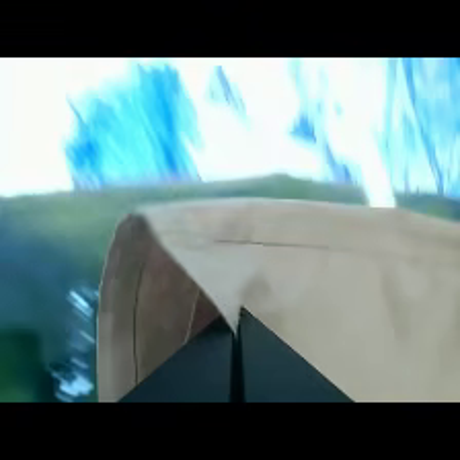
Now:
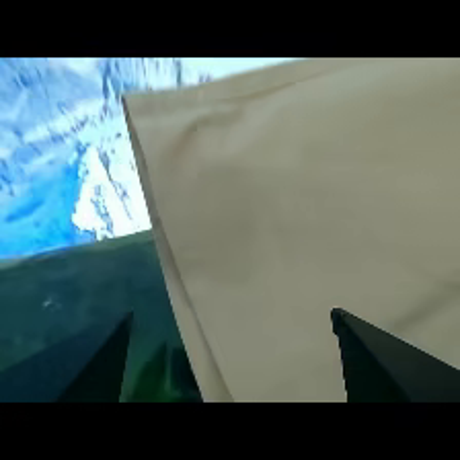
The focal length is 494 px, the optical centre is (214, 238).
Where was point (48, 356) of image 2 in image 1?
on the gripper
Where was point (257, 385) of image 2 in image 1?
moved
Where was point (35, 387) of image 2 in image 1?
on the gripper
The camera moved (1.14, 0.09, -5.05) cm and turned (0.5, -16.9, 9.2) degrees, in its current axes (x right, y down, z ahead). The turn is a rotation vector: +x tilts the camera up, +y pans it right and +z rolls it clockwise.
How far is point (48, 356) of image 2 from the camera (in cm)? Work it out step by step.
Same point in image 1: it moves with the camera, so can't triangulate
Estimated depth ≈ 11.4 cm
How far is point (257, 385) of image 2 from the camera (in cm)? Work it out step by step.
Same point in image 1: it moved, so can't triangulate
Estimated depth ≈ 11.1 cm
